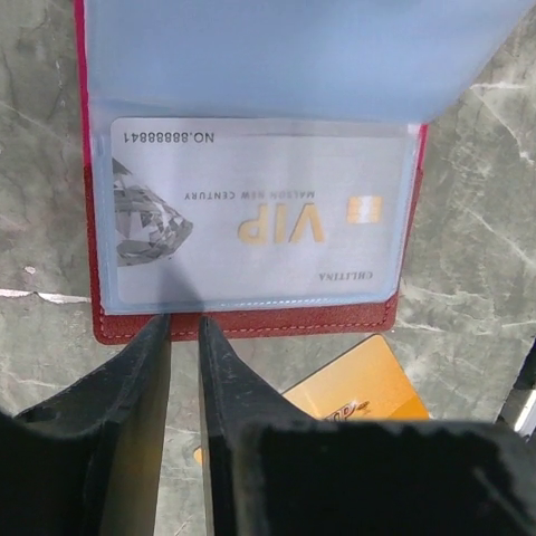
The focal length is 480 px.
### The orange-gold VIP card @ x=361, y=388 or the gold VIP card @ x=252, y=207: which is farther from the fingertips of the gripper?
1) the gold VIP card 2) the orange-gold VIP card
2

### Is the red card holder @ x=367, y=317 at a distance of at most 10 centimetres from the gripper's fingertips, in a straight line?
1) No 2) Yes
2

